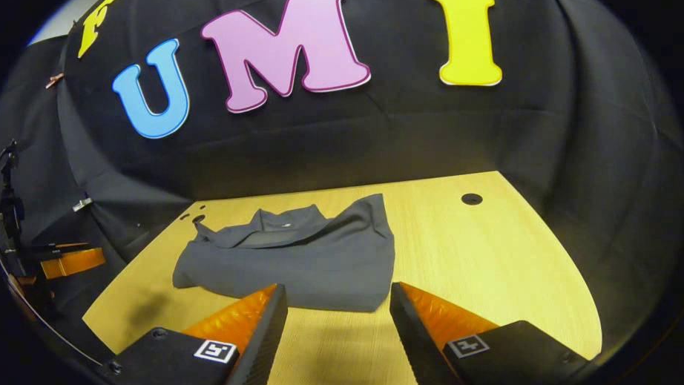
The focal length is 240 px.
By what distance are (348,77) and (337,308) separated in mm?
503

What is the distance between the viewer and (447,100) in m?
0.480

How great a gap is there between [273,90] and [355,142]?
9.78 inches

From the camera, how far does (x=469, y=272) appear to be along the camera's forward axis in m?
0.342

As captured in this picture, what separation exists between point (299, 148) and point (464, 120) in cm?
43.1

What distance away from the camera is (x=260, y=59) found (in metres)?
0.427

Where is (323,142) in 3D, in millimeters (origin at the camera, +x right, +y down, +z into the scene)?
(-47, -144, 585)

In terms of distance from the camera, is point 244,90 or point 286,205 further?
point 286,205

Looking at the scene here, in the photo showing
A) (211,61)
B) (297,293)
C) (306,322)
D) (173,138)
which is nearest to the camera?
(306,322)

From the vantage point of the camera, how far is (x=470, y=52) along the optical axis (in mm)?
387

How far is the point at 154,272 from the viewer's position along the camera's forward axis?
46.8 centimetres

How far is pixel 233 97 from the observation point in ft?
1.610

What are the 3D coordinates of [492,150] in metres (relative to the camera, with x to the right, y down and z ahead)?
(0.422, -0.130, 0.558)

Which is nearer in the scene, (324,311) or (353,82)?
(324,311)

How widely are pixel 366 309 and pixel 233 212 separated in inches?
21.50

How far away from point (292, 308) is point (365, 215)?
0.261 m

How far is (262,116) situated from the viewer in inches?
21.03

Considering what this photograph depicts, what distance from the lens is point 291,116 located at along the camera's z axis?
0.536m

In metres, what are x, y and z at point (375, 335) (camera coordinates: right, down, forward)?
(0.051, 0.232, 0.281)

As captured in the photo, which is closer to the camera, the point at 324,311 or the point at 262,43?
the point at 324,311

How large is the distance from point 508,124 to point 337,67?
1.535ft

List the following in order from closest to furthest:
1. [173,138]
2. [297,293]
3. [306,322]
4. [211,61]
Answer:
[306,322], [297,293], [211,61], [173,138]

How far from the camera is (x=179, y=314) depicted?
339mm
